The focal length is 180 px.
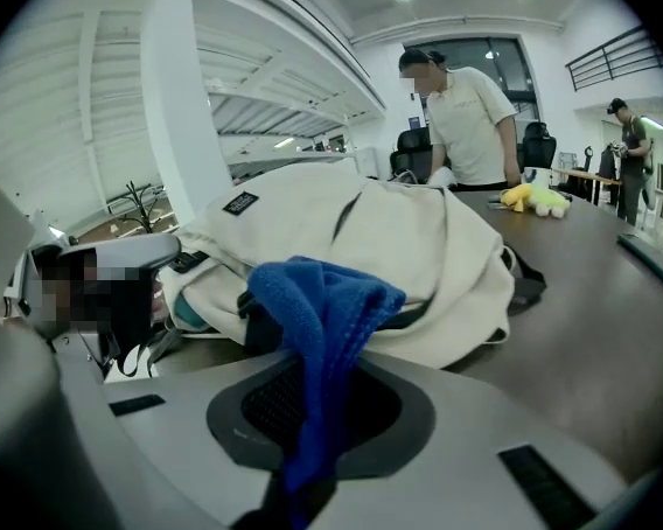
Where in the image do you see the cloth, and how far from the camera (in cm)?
(322, 312), 9.1 cm

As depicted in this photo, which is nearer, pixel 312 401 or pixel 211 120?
pixel 312 401

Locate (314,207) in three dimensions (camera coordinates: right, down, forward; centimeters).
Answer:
(-2.1, -7.4, 21.6)

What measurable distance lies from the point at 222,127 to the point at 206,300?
1.63 m

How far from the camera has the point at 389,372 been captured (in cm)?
7.0

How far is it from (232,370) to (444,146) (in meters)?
1.29

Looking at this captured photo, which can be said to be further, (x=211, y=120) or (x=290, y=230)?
(x=211, y=120)

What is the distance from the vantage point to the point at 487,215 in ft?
1.01

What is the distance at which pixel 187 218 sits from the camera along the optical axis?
0.59 metres

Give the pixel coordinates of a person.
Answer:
(462, 107)

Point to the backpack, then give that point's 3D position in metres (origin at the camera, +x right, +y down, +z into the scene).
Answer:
(403, 252), at (0.067, -0.011, 0.158)

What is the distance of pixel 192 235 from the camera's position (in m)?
0.25

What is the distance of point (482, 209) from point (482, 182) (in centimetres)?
65.8

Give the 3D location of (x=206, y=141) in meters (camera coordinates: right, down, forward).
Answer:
(-0.517, -0.509, 0.537)

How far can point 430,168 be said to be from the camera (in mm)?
1091

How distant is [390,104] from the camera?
373.0 centimetres

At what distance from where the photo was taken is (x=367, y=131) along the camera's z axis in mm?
4475

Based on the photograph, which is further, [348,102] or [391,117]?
[391,117]

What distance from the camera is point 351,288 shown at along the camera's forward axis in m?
0.09

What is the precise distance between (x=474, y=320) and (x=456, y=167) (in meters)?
1.09
